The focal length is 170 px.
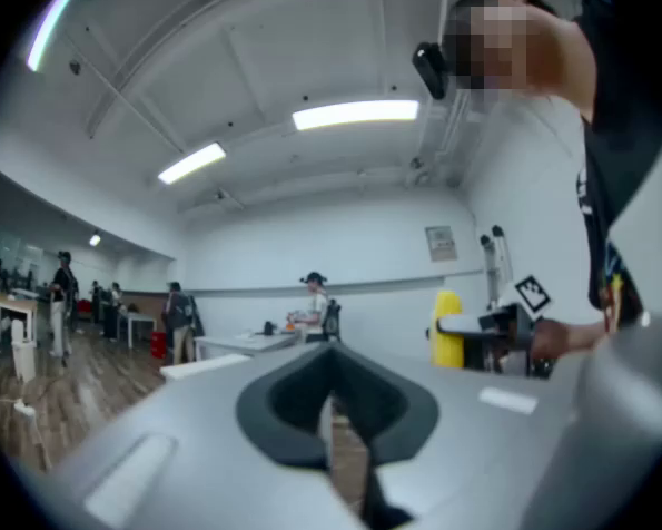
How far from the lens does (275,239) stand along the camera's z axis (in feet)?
9.009

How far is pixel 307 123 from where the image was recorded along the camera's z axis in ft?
4.409

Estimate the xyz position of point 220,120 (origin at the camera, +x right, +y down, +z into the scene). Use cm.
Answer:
(-146.5, -190.0, 155.2)

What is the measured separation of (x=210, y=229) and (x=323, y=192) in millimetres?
2507

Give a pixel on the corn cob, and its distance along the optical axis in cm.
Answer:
(447, 351), 19.3 cm

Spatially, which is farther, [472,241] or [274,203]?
[274,203]

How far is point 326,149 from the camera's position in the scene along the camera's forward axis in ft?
7.130

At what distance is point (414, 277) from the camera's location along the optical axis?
224.6 cm

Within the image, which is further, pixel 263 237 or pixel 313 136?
pixel 263 237

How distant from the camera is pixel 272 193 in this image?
108.18 inches

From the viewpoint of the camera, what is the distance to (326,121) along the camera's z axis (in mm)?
1337

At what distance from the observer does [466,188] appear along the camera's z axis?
2242 mm

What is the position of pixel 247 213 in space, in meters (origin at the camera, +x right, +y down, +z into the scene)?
(-1.628, -1.004, 2.993)

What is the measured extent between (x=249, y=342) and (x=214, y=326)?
155.8 cm

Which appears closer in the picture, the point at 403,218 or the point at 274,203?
the point at 403,218

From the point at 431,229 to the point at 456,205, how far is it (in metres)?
0.737

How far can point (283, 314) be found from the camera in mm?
2529

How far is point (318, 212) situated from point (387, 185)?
1.280 meters
